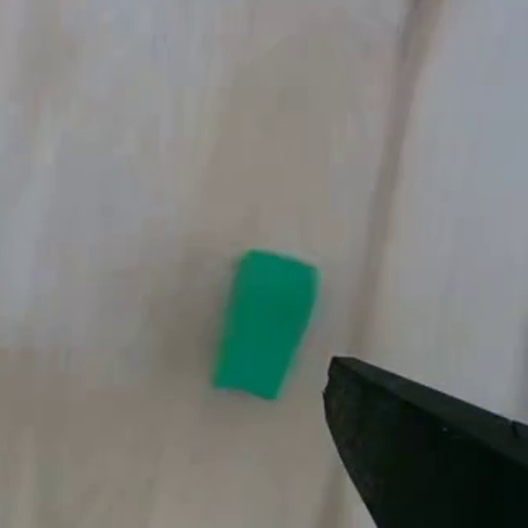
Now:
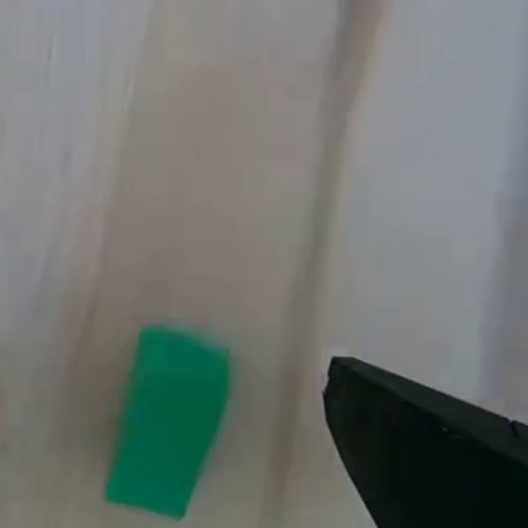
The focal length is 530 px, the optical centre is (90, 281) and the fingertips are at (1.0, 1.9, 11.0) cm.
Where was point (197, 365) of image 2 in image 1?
[287, 280]
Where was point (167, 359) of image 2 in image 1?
[261, 276]
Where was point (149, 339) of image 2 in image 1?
[246, 261]
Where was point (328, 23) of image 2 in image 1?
[394, 13]
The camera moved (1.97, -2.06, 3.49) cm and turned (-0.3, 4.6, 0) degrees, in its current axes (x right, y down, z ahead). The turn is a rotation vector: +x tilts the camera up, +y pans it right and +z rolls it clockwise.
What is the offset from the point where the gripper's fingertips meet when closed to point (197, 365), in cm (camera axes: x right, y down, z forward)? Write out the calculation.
In image 1: (287, 280)
Lens distortion: small
Without the rotation = (287, 280) rotated by (0.3, -4.6, 0) degrees = (240, 277)
Parallax in y = 277 - 365 = -88 px
Pixels from centre = 277 - 281 = -4 px
Depth = (focal length * move down - pixels from centre * move ahead) / parallax = (530 * (-2.06) - (-4) * 3.49) / (-88) = (-1091.8 - (-13.96)) / (-88) = -1077.84 / (-88) = 12.2 cm
Right of the camera = (x - centre x) * depth / focal length = (197 - 90) * 12.2 / 530 = 2.5 cm
Down from the camera = (y - centre y) * depth / focal length = (365 - 281) * 12.2 / 530 = 1.9 cm
Offset = (right, down, depth) - fingertips = (2.5, 1.9, 12.2) - (1.0, 1.9, 11.0) = (1.5, 0.0, 1.2) cm
Between the fingers? maybe
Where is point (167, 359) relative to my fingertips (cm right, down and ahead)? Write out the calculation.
In image 1: (261, 276)
Lens distortion: small
Without the rotation = (261, 276) rotated by (0.3, -4.6, 0) degrees = (215, 273)
Parallax in y = 273 - 359 = -86 px
Pixels from centre = 273 - 281 = -8 px
Depth = (focal length * move down - pixels from centre * move ahead) / parallax = (530 * (-2.06) - (-8) * 3.49) / (-86) = (-1091.8 - (-27.92)) / (-86) = -1063.88 / (-86) = 12.4 cm
Right of the camera = (x - centre x) * depth / focal length = (167 - 90) * 12.4 / 530 = 1.8 cm
Down from the camera = (y - centre y) * depth / focal length = (359 - 281) * 12.4 / 530 = 1.8 cm
Offset = (right, down, depth) - fingertips = (1.8, 1.8, 12.4) - (1.0, 1.9, 11.0) = (0.8, -0.1, 1.4) cm
Between the fingers? maybe
